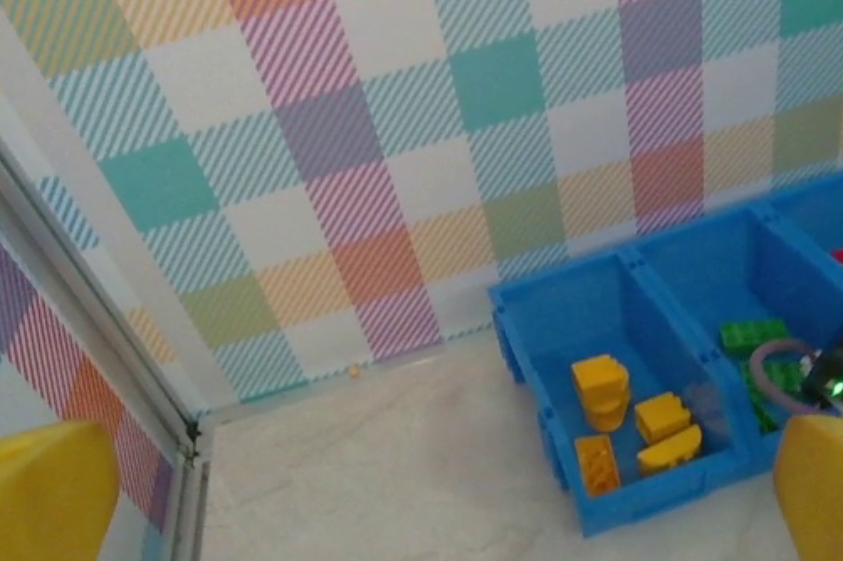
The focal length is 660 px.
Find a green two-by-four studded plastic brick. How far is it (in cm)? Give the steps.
Location: (744, 336)
Edge pixels: (723, 341), (788, 333)
Apparent size = sqrt((788 - 723)^2 + (341 - 333)^2) = 65 px
Actual size: about 6.4 cm
Depth = focal length * actual size / apparent size = 660 * 6.4 / 65 = 65.0 cm
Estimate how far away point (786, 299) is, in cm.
68.4
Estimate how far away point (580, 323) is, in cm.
72.5
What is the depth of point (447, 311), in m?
0.805
